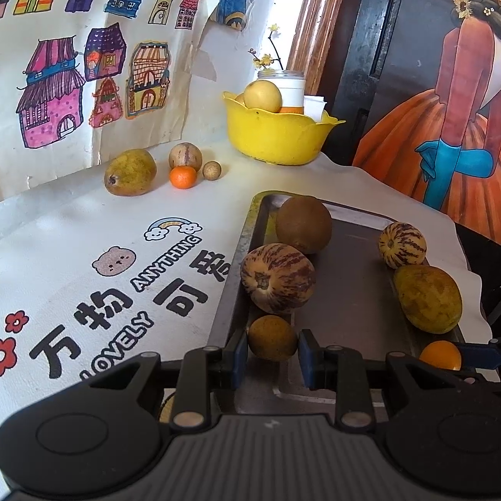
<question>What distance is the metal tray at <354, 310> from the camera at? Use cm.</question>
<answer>~23.3 cm.</answer>
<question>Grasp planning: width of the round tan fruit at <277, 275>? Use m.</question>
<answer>~0.048 m.</answer>
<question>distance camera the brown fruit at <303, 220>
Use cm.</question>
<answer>~25.8 cm.</answer>
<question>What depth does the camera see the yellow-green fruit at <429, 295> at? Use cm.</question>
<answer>~20.0 cm.</answer>
